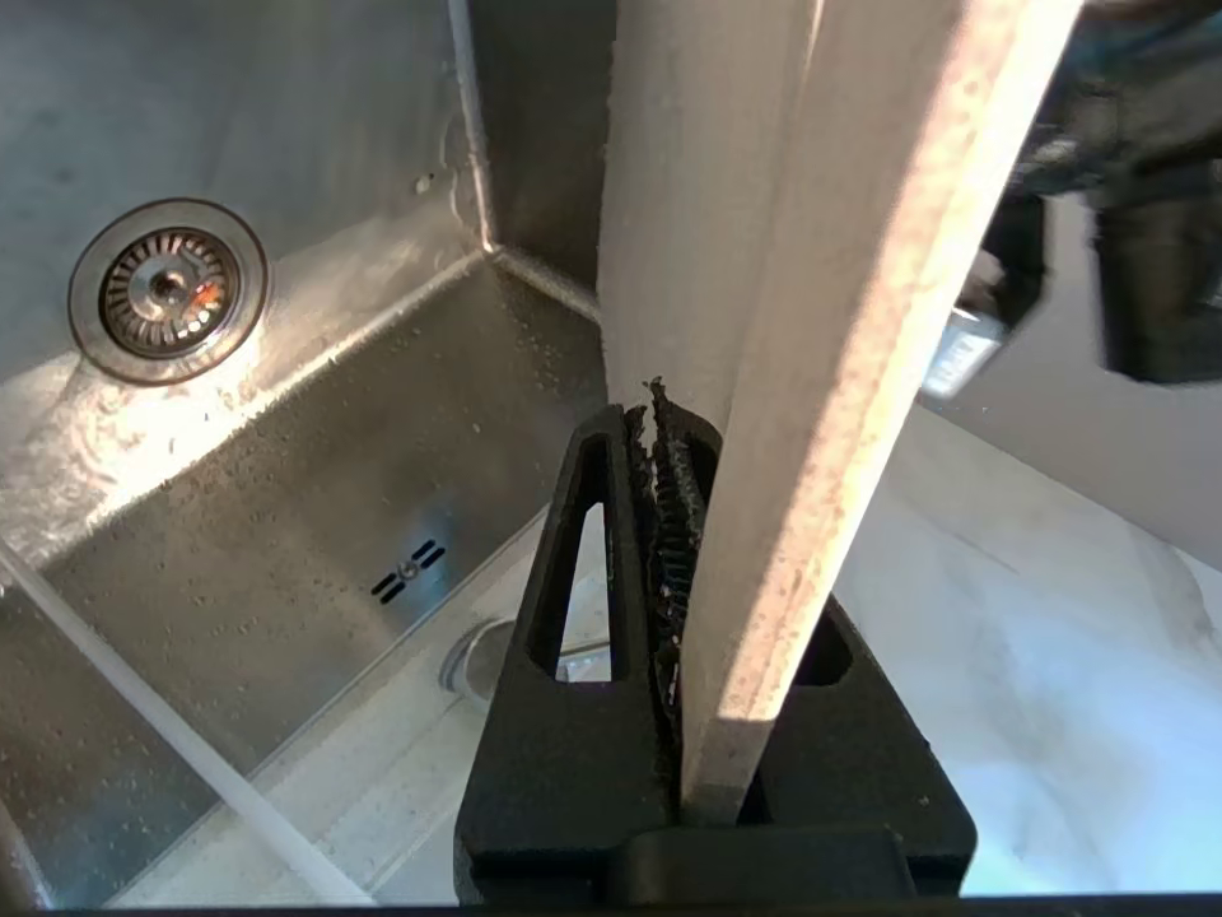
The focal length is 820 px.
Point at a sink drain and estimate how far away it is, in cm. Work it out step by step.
Position in the image: (164, 297)
Endpoints: (82, 348), (252, 235)
Span in the image = √((252 − 82)² + (348 − 235)²) = 204 px
Real span ≈ 11.5 cm
Distance = focal length × real span ÷ span in the image = 820 × 11.5 ÷ 204 = 46.2 cm
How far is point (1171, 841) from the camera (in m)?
0.492
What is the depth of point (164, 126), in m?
0.421
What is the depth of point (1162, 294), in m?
0.268
